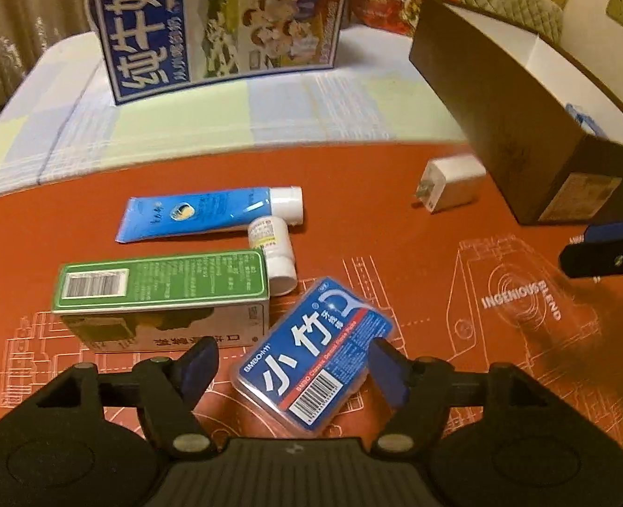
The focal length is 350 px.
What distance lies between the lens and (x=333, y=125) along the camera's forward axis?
0.337 meters

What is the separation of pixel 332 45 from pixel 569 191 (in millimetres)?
316

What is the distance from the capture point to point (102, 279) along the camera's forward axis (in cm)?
15.3

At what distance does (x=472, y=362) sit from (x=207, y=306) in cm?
17.3

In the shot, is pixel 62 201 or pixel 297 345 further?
pixel 62 201

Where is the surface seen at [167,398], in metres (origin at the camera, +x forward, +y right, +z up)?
(0.074, -0.035, -0.035)

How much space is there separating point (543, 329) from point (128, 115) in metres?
0.446

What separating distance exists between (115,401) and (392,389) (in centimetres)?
8.7

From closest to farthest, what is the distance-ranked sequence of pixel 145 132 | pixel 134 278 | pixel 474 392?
1. pixel 474 392
2. pixel 134 278
3. pixel 145 132

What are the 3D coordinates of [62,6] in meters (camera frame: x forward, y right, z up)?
(0.861, -0.988, 1.015)

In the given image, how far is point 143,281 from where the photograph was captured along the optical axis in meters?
0.156

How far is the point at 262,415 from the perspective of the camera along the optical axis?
17.8 centimetres

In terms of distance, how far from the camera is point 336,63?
0.425m

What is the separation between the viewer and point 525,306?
23.9 cm

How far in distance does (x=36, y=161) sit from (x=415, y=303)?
1.257ft

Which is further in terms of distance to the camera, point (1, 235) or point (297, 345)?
point (1, 235)

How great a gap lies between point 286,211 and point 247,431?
14.3 cm

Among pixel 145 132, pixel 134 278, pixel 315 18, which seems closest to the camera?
pixel 134 278

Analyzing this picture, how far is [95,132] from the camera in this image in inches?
11.87

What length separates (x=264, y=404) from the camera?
0.511ft

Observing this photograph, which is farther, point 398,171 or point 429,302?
point 398,171

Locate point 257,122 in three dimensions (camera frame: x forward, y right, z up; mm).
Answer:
(328, -52, 131)

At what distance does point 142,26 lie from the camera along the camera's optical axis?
0.267m
